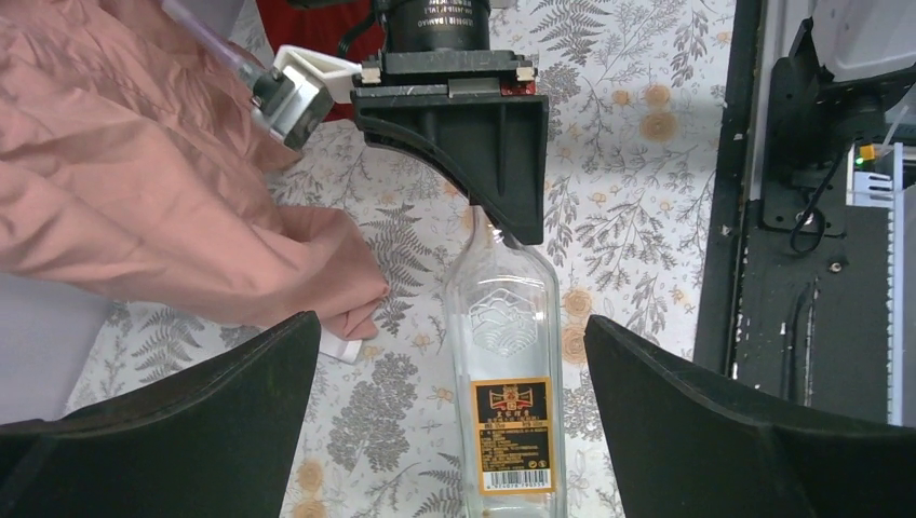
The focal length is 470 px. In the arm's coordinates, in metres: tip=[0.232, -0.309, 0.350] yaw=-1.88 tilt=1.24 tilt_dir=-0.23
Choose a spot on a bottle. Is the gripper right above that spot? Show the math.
Bottle: at (500, 297)
Where the gripper would land: (505, 373)
Gap right in the picture ≈ 0.001 m
Gap up in the picture ≈ 0.039 m
Picture right, in the arm's axes = (cos(yaw), sin(yaw)) = (cos(-1.88), sin(-1.88)) = (-0.304, -0.953)
Picture up, in the arm's axes = (-sin(yaw), cos(yaw)) = (0.953, -0.304)
Move = gap right × picture right + gap up × picture up = 0.001 × (-0.304, -0.953) + 0.039 × (0.953, -0.304) = (0.037, -0.013) m
Goal = tip + move = (0.232, -0.309) + (0.037, -0.013) = (0.269, -0.322) m
Length of the move = √(0.037² + (-0.013)²) = 0.039 m
Lined up (within 0.02 m)? 0.039 ≥ 0.02, so no
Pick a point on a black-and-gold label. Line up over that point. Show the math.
Black-and-gold label: at (513, 416)
Where the gripper would land: (505, 373)
Gap right in the picture ≈ 0.002 m
Gap up in the picture ≈ -0.022 m
Picture right, in the arm's axes = (cos(yaw), sin(yaw)) = (cos(-1.88), sin(-1.88)) = (-0.304, -0.953)
Picture up, in the arm's axes = (-sin(yaw), cos(yaw)) = (0.953, -0.304)
Move = gap right × picture right + gap up × picture up = 0.002 × (-0.304, -0.953) + (-0.022) × (0.953, -0.304) = (-0.022, 0.005) m
Goal = tip + move = (0.232, -0.309) + (-0.022, 0.005) = (0.210, -0.304) m
Length of the move = √((-0.022)² + 0.005²) = 0.023 m
Lined up before moving (within 0.02 m)? 0.023 ≥ 0.02, so no
